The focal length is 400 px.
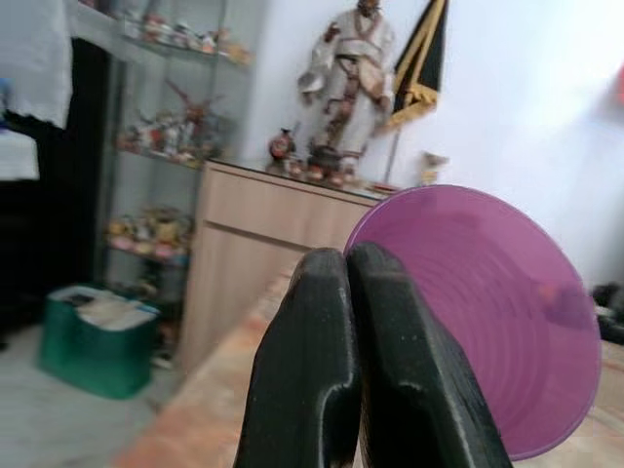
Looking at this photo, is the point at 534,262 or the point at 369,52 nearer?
the point at 534,262

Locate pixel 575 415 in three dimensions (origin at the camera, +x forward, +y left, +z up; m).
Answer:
(0.101, -0.067, -0.046)

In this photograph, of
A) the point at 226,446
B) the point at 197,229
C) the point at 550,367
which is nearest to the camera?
the point at 550,367

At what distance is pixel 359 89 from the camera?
1.268 meters

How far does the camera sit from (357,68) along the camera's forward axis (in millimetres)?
1257

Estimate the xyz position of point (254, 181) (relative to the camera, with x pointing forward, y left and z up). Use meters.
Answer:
(1.064, 0.159, 0.140)

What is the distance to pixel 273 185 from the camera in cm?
105.6

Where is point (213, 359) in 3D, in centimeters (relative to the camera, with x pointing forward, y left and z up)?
(46.6, 11.9, -14.6)

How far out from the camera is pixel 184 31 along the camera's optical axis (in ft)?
4.342

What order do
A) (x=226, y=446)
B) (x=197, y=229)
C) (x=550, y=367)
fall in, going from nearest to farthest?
(x=550, y=367) < (x=226, y=446) < (x=197, y=229)

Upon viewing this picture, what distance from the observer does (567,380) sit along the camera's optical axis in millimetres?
112

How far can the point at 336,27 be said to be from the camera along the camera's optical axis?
4.109ft

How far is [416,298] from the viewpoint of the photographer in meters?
0.070

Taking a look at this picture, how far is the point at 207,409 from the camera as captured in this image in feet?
1.258

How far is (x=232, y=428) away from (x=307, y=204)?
2.392ft

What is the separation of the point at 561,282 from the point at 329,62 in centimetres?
127.3

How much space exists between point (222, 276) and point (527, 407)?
108.7 centimetres

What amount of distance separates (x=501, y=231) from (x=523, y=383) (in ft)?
0.164

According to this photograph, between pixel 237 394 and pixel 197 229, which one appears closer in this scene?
pixel 237 394

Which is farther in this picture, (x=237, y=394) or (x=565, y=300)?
(x=237, y=394)

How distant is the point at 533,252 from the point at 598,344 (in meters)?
0.034

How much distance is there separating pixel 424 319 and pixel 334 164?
42.78 inches

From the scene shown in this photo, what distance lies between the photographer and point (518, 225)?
13.5 cm
